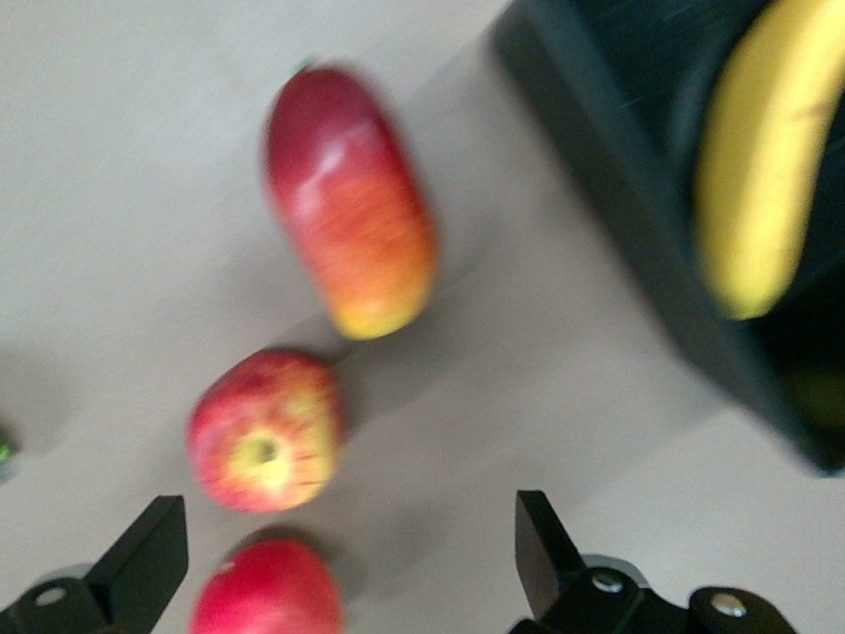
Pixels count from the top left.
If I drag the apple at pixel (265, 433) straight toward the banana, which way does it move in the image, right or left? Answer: right
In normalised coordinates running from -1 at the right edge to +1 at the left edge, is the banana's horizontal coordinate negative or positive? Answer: negative
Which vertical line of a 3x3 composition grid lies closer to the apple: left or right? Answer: left
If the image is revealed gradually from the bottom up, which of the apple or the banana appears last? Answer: the banana
